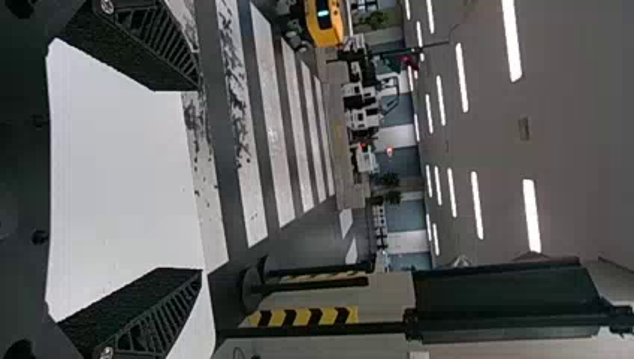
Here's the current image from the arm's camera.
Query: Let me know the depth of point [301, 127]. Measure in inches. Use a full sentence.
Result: Point [301, 127] sits 177.7 inches from the camera.
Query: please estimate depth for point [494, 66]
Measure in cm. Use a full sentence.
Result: The z-distance from the camera to point [494, 66] is 439.3 centimeters.
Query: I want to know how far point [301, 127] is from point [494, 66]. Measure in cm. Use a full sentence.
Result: In the real scene, point [301, 127] and point [494, 66] are separated by 276.0 centimeters, point to point.
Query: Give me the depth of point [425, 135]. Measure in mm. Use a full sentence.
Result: Seen from the camera, point [425, 135] lies at a depth of 12067 millimeters.
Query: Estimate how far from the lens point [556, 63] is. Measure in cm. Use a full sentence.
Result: Point [556, 63] sits 286.2 centimeters from the camera.
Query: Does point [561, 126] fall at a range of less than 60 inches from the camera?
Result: no
